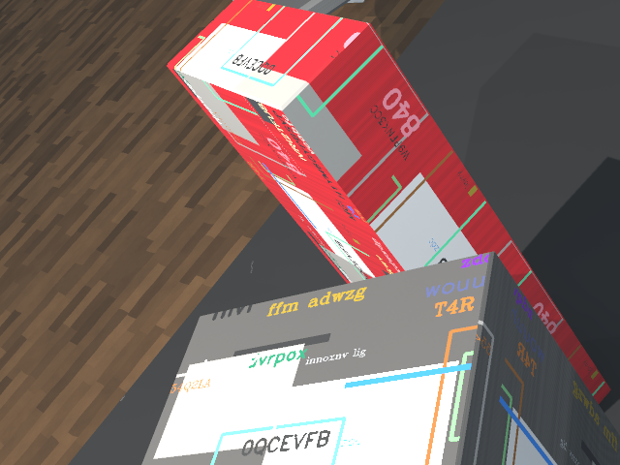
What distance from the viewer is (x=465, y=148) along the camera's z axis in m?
0.559

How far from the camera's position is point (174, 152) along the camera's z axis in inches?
88.84

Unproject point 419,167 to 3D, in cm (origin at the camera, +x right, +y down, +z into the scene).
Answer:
(3.5, -2.1, 31.4)

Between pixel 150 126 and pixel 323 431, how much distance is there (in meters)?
2.266

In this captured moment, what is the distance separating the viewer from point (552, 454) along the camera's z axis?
0.237 meters

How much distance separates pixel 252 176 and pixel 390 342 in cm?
176.0

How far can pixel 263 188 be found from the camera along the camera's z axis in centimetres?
192.7

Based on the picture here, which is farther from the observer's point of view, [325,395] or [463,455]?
[325,395]

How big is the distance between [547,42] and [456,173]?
294mm

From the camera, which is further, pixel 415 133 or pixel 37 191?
pixel 37 191

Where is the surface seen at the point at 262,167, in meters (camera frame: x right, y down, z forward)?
(-0.018, -0.024, 0.368)

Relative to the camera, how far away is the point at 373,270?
0.362m

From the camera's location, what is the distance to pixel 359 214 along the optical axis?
31.0cm

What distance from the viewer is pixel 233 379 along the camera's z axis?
25.5cm

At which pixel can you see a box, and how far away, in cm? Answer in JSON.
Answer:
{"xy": [352, 149], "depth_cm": 29.9}

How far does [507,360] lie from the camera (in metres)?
0.227

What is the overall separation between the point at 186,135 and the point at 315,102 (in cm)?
202.6

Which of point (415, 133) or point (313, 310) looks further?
point (415, 133)
